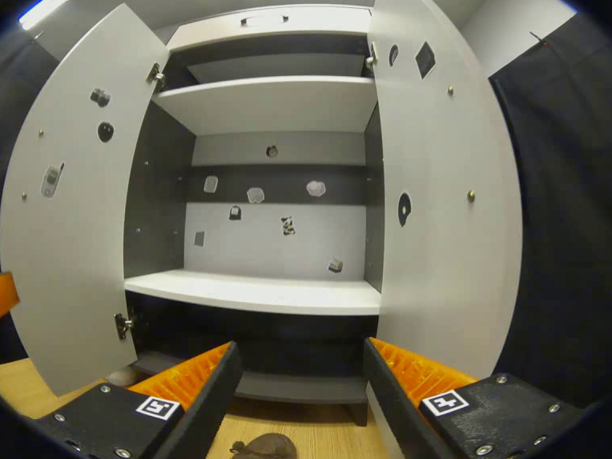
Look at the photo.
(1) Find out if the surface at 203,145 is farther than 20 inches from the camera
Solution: yes
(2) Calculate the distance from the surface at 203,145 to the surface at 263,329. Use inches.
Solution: approximately 25.3 inches
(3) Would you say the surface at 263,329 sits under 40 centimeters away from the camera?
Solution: no
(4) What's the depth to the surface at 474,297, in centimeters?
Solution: approximately 14.9 centimeters
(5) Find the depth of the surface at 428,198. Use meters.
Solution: approximately 0.236 meters
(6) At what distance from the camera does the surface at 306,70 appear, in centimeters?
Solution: approximately 53.3 centimeters
